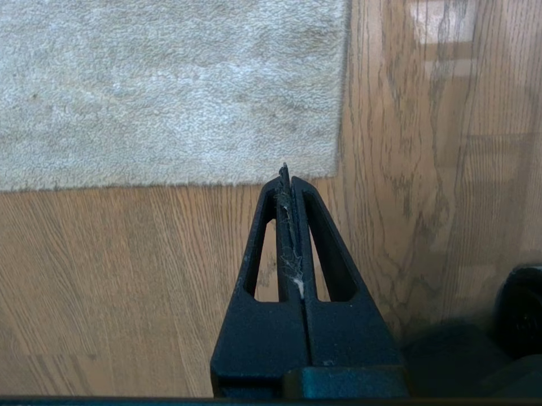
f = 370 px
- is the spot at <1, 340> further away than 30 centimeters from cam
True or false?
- true
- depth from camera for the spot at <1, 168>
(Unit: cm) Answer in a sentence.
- Relative to the camera, the spot at <1, 168> sits at a depth of 43.4 centimeters.
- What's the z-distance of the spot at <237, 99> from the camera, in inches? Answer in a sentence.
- The range from the camera to the spot at <237, 99> is 15.4 inches.
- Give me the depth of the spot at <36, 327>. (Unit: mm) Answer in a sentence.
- From the lens, the spot at <36, 327> is about 546 millimeters away.
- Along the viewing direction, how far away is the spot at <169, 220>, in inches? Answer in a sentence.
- The depth of the spot at <169, 220> is 18.5 inches.
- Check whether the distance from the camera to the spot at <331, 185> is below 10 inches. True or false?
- false
